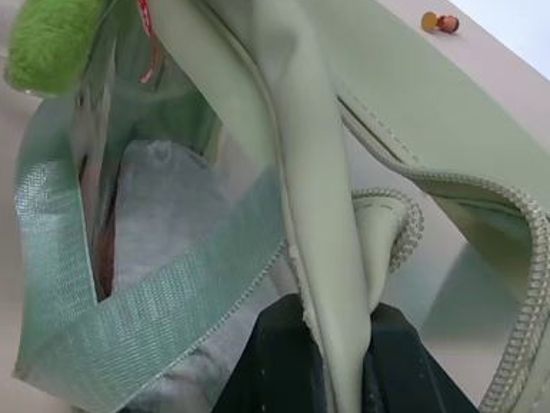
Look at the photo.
How much deeper does the point at (39, 227) sit in the image than the point at (349, 290)? A rough figure will do.

Approximately 4 inches.

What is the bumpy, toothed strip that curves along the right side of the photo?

A zipper

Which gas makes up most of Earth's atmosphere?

Nitrogen

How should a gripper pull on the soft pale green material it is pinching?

Keep a firm grip on the folded edge and pull slowly so that it doesn't slip or tear.

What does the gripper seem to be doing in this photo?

It seems to be holding the edge of a zippered bag or pouch, perhaps to open or close it.

Tell me the distance from the camera to the point at (525, 346). A rough figure will do.

Around 3 inches.

What's the depth of the zipper track at pixel (540, 270) in this frame? A rough figure will do.

It's 3 inches away.

